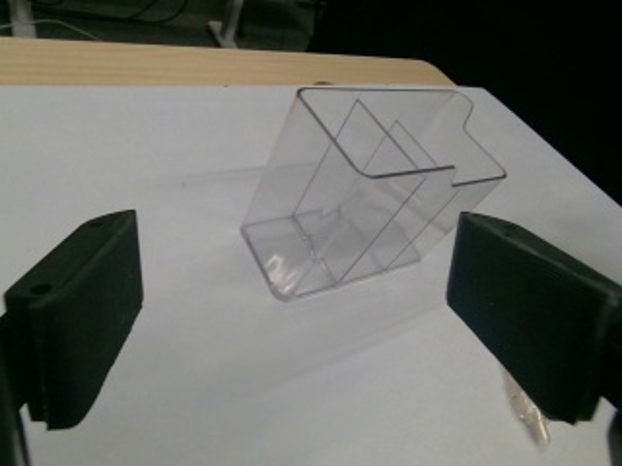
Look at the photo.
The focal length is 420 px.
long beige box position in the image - Long beige box not found
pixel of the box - column 362, row 195
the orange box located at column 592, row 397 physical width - Not found
